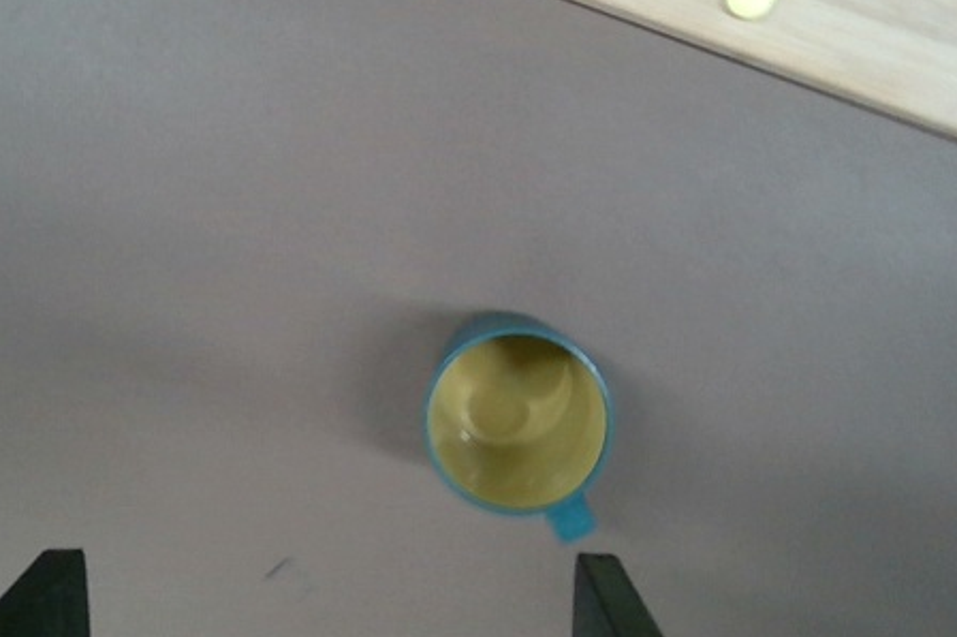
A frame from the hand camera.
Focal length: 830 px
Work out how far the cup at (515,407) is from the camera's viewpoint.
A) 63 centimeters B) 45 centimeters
B)
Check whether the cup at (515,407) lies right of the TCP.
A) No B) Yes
B)
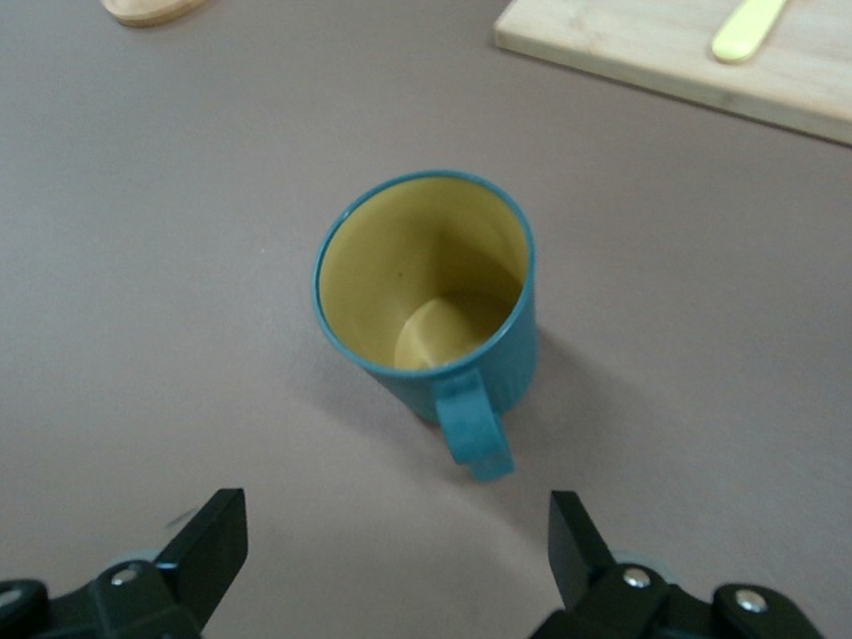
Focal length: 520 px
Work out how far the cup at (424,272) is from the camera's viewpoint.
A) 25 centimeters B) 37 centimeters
A)
